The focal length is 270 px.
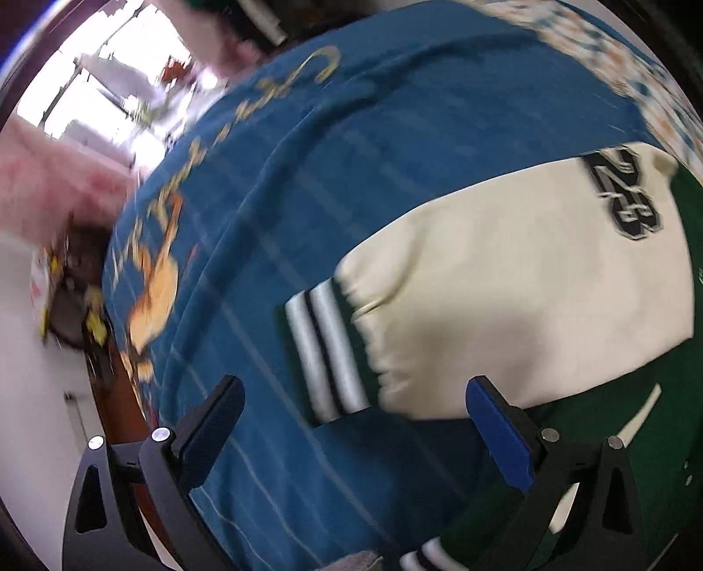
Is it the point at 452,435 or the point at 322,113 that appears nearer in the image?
the point at 452,435

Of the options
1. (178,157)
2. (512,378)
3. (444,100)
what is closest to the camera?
(512,378)

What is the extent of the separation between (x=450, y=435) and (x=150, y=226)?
1.330 feet

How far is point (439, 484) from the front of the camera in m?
0.15

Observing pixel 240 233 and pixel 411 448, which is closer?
pixel 411 448

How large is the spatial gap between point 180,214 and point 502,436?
353 millimetres

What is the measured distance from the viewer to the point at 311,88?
0.842 ft

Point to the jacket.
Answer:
[527, 289]

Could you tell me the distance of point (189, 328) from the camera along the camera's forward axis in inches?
8.81

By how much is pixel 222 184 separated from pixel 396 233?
0.20 metres

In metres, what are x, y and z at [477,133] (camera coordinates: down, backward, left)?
(-0.151, -0.195, -0.113)

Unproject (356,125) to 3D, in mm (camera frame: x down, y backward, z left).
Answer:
(-170, -227, -3)

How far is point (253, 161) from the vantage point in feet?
0.81

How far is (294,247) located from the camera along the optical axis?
0.21m

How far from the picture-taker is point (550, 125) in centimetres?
18.2

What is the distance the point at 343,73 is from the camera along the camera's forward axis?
25.2cm

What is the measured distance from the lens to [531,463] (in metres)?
0.05

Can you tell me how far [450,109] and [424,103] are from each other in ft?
0.09
